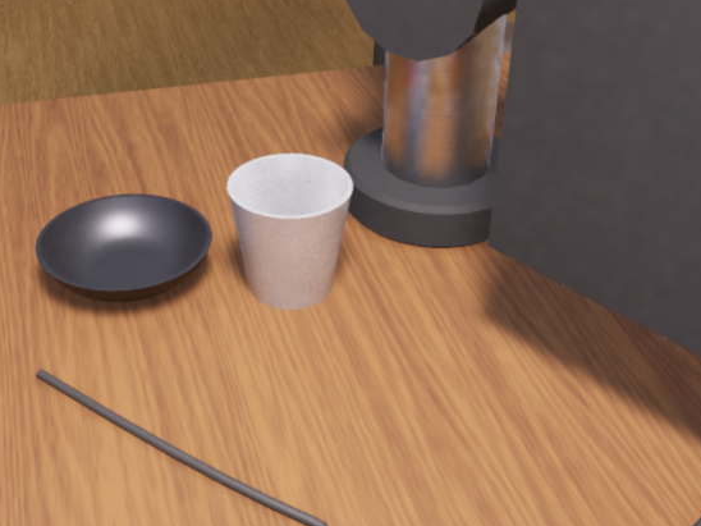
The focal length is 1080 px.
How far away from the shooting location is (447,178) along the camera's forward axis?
0.764m

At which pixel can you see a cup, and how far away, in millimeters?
(292, 243), 665 millimeters

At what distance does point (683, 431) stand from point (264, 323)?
10.31 inches

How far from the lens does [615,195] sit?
1.812 feet

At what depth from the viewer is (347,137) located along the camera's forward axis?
90.0 cm

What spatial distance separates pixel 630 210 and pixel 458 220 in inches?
8.39

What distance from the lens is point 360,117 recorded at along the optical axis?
931mm

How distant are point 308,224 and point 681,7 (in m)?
0.260

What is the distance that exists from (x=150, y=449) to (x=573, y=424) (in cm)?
24.1

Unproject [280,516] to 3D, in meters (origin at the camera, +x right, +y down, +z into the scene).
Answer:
(-0.036, 0.131, 0.561)

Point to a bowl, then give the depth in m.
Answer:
(124, 246), 0.753 m

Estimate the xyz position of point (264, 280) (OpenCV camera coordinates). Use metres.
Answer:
(-0.055, 0.011, 0.693)

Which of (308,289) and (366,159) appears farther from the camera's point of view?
(366,159)

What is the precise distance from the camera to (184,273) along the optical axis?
0.686 metres

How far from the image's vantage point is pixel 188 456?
1.923 feet

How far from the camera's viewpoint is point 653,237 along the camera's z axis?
0.546 metres

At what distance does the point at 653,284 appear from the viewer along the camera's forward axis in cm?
55.8
